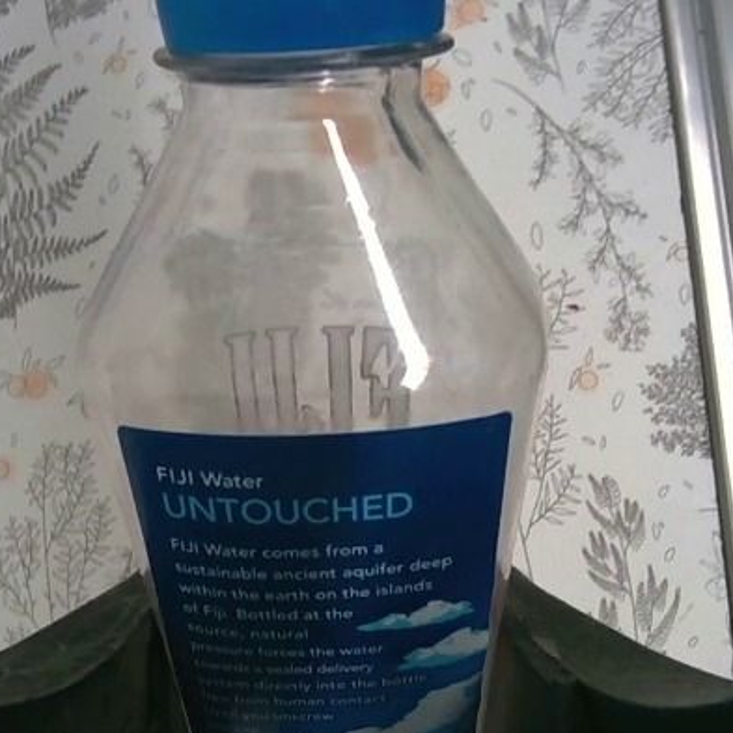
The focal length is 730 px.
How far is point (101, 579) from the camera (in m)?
0.326
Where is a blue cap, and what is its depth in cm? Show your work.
Location: (368, 28)
Edges: (163, 27), (441, 27)
Apparent span = 441 − 163 = 278 px
Actual span ≈ 2.8 cm
Distance from the camera = focal length × actual span / apparent span = 730 × 2.8 / 278 = 7.4 cm
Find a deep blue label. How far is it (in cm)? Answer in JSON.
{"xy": [323, 564], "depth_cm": 8.0}
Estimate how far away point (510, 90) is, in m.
0.312
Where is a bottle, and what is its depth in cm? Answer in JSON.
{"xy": [314, 340], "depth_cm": 7.2}
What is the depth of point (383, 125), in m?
0.073
